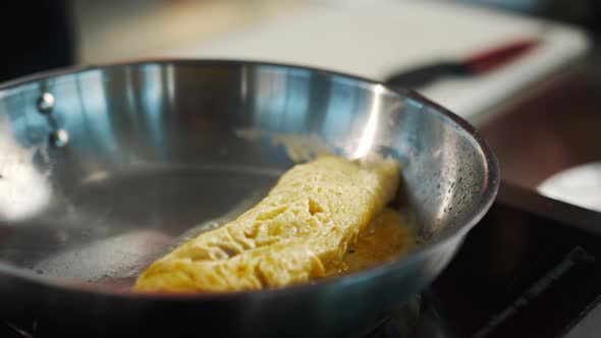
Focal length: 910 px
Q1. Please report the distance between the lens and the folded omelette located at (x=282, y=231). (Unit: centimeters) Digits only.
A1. 48.3

